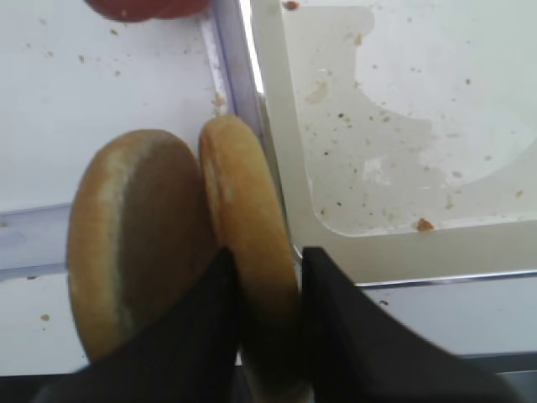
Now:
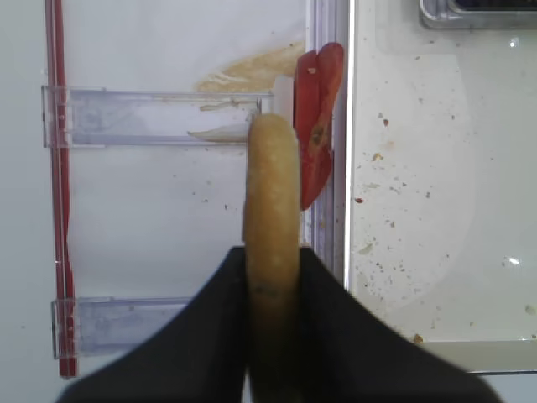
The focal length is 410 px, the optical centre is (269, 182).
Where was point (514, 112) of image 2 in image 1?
out of view
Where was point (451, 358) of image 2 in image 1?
[477, 251]
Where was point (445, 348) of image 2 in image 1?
[470, 235]
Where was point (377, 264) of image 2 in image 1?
[341, 116]
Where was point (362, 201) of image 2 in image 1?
[296, 5]
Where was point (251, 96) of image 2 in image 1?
out of view
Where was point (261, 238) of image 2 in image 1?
moved
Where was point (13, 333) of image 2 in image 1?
out of view
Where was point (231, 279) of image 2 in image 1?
on the gripper
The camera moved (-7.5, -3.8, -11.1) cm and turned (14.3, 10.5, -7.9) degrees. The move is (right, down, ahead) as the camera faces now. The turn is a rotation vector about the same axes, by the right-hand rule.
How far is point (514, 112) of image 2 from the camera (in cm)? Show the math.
Same point in image 1: out of view, so can't triangulate
Estimated depth ≈ 27.4 cm
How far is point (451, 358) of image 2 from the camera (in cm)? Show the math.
Same point in image 1: (477, 251)
Lens distortion: small
With the camera's turn undone = (477, 251) rotated by (-14.3, -10.5, 7.9) degrees = (384, 378)
Parallax in x = 384 - 451 = -67 px
Pixels from centre = 384 - 269 = 115 px
Depth = (focal length * move right - pixels from centre * move ahead) / parallax = (410 * (-7.5) - 115 * (-11.1)) / (-67) = (-3075 - (-1276.5)) / (-67) = -1798.5 / (-67) = 26.8 cm
